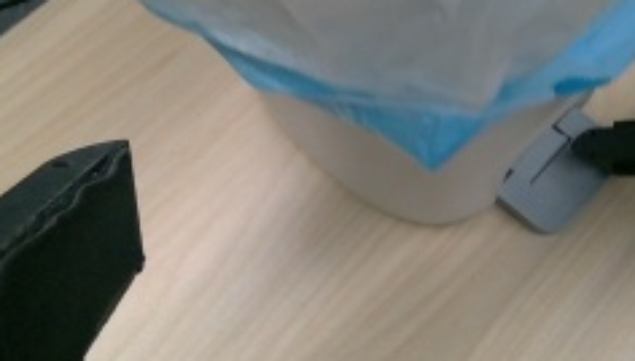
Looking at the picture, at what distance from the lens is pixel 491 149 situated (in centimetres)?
23.8

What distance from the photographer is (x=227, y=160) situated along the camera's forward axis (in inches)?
13.88

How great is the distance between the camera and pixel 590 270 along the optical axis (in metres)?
0.29

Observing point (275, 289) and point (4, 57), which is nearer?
point (275, 289)

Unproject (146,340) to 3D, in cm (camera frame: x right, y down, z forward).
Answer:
(-8.9, 8.4, 31.9)

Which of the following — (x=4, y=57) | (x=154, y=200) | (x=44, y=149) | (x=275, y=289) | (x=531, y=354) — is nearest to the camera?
(x=531, y=354)

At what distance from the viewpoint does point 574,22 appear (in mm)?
135

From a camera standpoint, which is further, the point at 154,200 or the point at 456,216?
the point at 154,200

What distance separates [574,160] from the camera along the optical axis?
0.30 metres

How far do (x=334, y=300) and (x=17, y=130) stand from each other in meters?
0.24

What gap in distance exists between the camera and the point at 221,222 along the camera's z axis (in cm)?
33.7

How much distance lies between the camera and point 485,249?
0.997 feet

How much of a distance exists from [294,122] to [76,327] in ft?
0.79

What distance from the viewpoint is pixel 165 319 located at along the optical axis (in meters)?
0.32

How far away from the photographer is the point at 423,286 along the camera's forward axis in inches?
11.92

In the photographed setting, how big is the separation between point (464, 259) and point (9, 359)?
0.26m

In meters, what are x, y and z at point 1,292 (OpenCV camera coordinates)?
(-0.034, 0.012, 0.065)

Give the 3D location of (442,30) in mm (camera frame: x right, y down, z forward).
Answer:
(28, -33, 127)

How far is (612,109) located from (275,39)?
24.3 cm

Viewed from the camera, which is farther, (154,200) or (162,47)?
(162,47)

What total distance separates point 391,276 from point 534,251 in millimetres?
75

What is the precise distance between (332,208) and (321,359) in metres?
0.08

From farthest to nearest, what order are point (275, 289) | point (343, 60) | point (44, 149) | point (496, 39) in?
point (44, 149) > point (275, 289) > point (343, 60) > point (496, 39)
